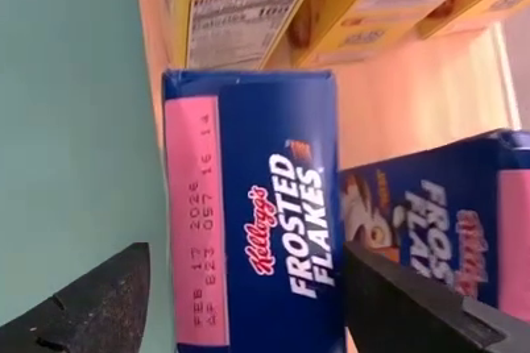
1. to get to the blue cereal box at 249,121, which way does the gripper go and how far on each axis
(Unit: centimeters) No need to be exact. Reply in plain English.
About 0 cm to the left, 4 cm up and 0 cm back.
